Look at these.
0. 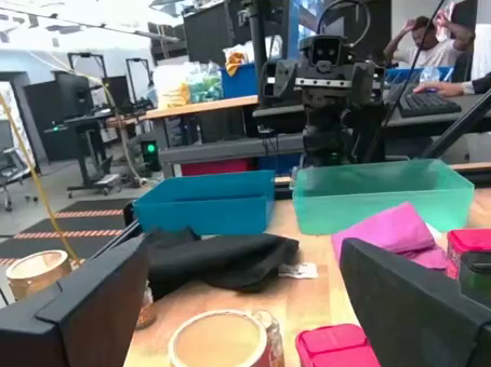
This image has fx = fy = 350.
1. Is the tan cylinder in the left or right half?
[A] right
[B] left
B
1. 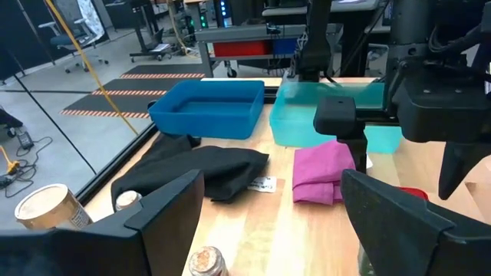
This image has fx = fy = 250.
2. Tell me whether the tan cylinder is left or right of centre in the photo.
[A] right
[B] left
B
